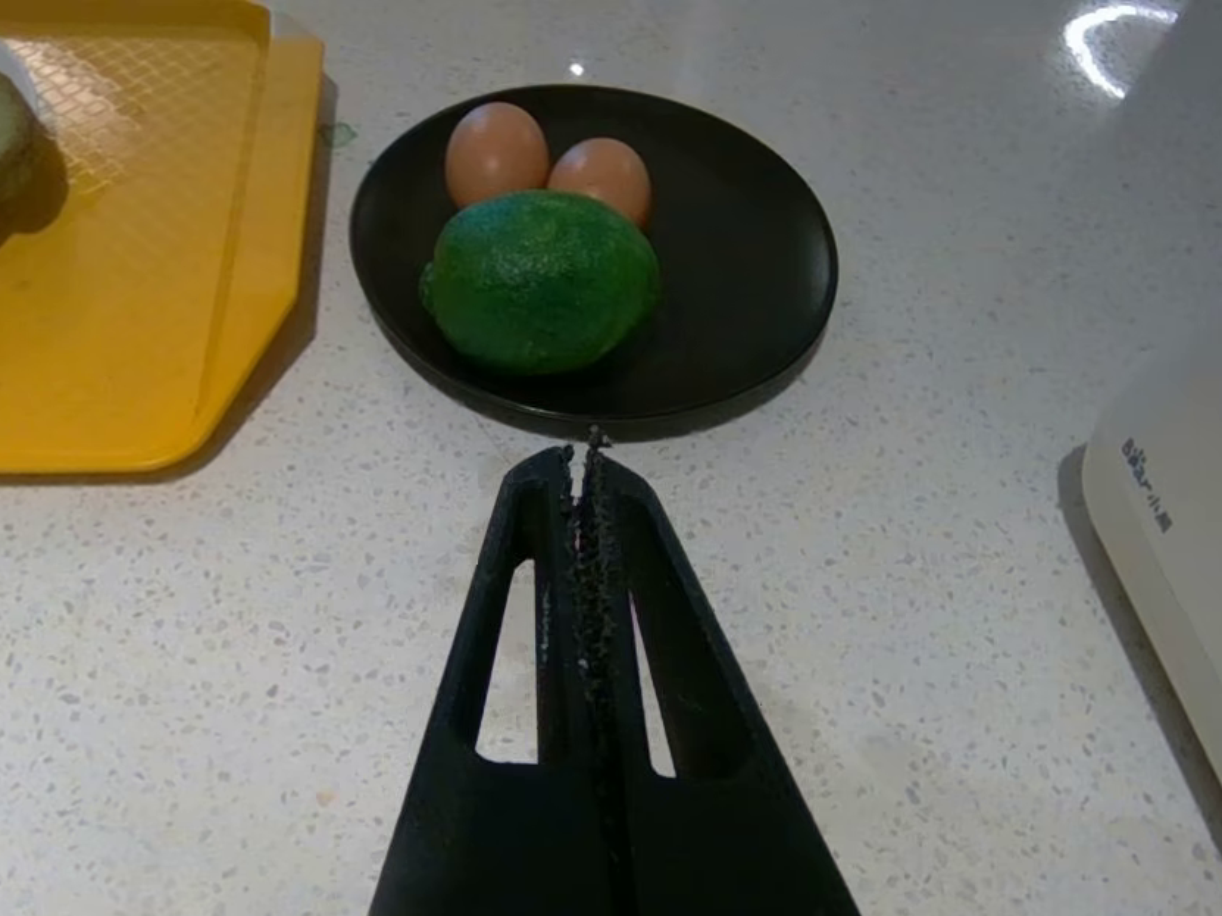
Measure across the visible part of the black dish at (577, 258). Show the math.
Real size ≈ 20.1 cm
Opposite edges: (354, 199), (826, 325)
Size in the image = √((826 − 354)² + (325 − 199)²) = 489 px
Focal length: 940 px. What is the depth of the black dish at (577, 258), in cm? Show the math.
Depth = focal length × real size / size in the image = 940 × 20.1 / 489 = 38.6 cm
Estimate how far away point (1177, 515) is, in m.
0.293
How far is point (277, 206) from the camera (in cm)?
37.5
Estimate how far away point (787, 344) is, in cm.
36.7
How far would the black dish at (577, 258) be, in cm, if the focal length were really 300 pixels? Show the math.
Depth = focal length × real size / size in the image = 300 × 20.1 / 489 = 12.3 cm
